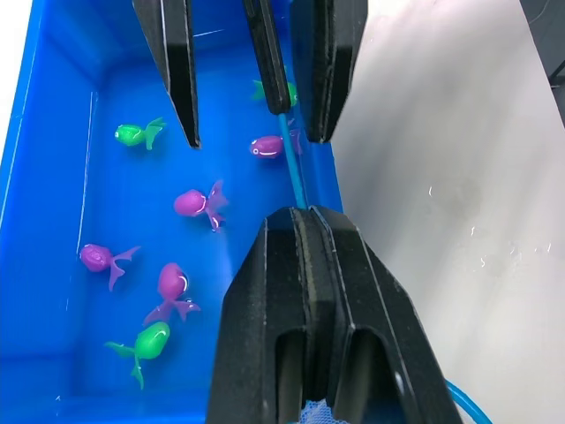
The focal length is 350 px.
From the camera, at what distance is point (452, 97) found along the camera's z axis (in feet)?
0.810

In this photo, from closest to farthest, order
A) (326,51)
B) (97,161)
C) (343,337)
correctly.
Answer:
1. (343,337)
2. (326,51)
3. (97,161)

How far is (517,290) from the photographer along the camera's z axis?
19.2 cm

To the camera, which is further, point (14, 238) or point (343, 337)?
point (14, 238)

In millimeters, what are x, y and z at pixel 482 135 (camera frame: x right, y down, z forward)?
(135, -52, 233)

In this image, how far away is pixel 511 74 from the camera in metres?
0.246

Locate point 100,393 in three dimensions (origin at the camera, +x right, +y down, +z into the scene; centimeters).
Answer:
(-10.0, 9.8, 18.4)

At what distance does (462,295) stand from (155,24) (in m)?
0.199

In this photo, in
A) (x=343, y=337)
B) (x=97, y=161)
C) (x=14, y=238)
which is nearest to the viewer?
(x=343, y=337)

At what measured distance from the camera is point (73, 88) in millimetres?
234

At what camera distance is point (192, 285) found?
7.84 inches

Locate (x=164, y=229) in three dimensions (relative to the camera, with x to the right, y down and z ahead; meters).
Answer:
(-0.075, 0.011, 0.215)

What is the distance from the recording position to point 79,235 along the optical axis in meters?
0.219

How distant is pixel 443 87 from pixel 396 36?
6.0cm

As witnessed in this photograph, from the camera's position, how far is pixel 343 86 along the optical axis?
0.084m

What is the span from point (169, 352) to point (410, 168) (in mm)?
187

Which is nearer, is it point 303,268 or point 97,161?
point 303,268

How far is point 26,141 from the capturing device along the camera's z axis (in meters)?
0.187

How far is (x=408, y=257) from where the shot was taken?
0.210 meters

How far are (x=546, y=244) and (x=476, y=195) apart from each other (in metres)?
0.047

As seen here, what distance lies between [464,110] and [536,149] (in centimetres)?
5.2

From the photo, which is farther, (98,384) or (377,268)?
(98,384)

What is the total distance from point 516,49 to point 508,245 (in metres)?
0.154
